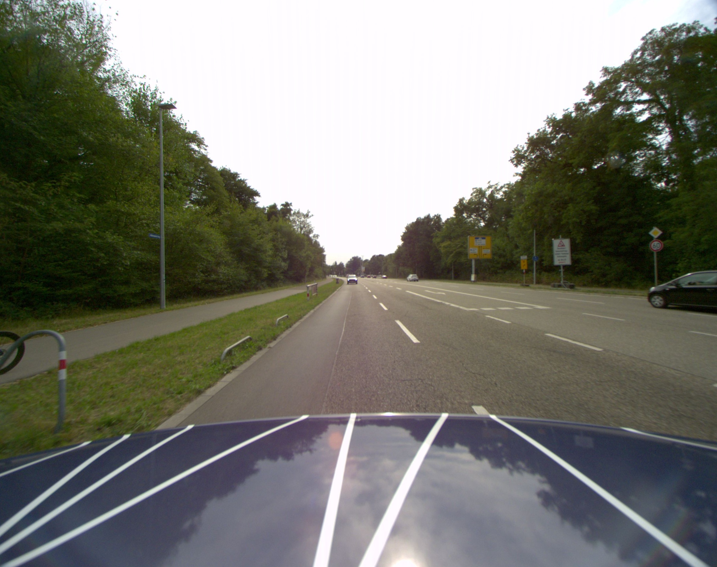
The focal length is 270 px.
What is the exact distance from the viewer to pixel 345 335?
25.3 feet

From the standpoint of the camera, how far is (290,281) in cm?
3952

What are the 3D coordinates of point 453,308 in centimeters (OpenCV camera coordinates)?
(445, 115, 1280)

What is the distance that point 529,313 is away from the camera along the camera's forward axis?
10.6 meters

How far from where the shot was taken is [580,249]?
1036 inches

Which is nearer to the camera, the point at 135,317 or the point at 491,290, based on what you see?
the point at 135,317

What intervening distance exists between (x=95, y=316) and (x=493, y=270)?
4295 centimetres

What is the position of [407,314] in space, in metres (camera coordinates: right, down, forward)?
(2.05, 1.27, 11.36)

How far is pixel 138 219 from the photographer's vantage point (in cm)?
1121

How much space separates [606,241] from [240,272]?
101ft

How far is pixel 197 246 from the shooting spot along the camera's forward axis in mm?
15145

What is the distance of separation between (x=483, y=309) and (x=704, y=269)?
15189 millimetres

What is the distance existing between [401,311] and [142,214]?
11546 millimetres

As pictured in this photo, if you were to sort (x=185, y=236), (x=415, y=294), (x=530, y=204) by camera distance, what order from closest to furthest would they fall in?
(x=185, y=236), (x=415, y=294), (x=530, y=204)

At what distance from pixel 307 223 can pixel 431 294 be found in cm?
4848

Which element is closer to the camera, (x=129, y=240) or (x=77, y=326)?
(x=77, y=326)

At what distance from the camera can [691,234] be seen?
1700cm

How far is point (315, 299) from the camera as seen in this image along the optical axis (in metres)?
18.7

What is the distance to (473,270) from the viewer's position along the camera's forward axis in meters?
50.9

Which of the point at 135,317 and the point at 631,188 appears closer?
the point at 135,317

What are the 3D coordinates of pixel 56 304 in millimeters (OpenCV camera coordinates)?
(-11301, 795, 9984)

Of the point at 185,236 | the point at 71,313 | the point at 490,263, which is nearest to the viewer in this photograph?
the point at 71,313

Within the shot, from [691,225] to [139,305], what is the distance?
32.6 meters
